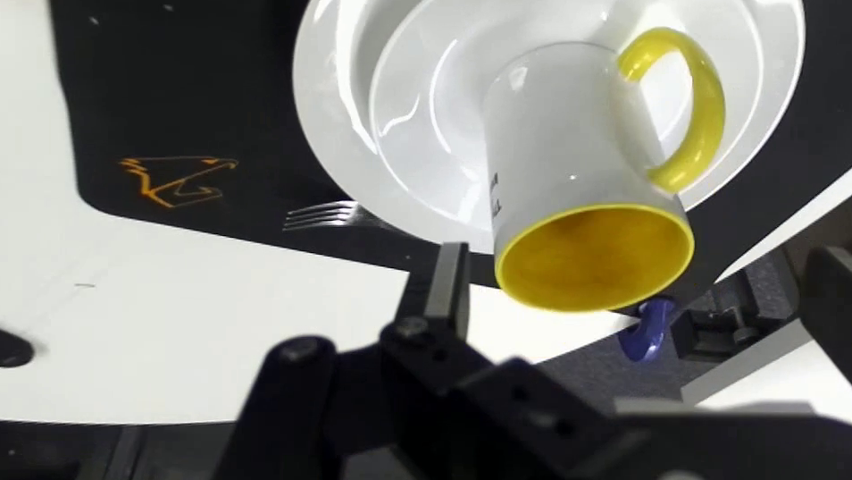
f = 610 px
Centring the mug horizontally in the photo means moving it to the left.
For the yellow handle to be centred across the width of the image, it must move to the left.
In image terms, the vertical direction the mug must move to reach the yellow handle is up.
